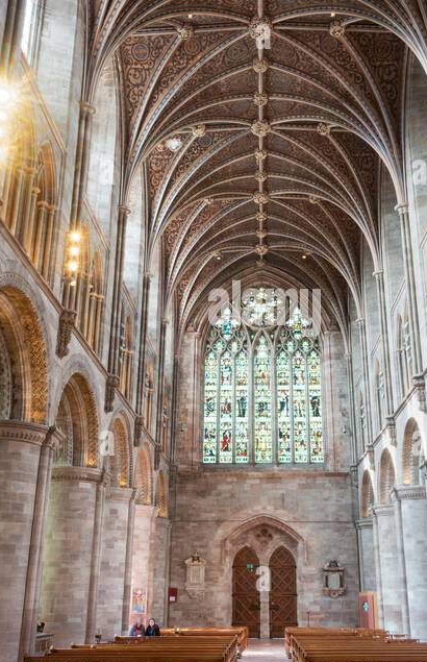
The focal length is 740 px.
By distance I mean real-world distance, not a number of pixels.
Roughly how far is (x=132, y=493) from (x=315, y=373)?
15872 mm

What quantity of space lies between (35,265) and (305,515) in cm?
2278

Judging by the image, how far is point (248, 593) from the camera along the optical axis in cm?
3332

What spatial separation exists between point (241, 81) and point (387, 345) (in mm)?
10097

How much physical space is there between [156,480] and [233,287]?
12423 mm

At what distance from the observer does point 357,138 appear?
2593 cm

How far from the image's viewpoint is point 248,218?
32.9 m

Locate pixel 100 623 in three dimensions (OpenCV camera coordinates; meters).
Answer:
(-3.15, 8.25, 20.68)

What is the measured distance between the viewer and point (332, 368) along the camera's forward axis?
3603 cm

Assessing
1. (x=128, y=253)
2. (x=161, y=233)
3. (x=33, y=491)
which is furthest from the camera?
(x=161, y=233)

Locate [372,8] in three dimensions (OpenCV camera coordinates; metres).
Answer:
(4.08, -8.19, 18.89)

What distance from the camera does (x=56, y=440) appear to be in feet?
48.8

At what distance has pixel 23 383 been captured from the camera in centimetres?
1446

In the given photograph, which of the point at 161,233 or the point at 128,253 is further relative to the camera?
the point at 161,233

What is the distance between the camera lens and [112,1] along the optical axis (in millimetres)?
18092

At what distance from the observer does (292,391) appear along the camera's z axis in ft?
119

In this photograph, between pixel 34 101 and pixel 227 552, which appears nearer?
pixel 34 101

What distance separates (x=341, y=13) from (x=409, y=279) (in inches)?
297

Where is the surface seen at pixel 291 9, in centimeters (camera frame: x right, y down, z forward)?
(223, -905, 2109)

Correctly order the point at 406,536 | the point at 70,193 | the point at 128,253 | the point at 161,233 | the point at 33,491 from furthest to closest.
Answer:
the point at 161,233
the point at 128,253
the point at 406,536
the point at 70,193
the point at 33,491

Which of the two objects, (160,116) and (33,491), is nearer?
(33,491)

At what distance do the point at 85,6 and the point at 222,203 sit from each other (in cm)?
1463

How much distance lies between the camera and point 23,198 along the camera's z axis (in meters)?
14.1
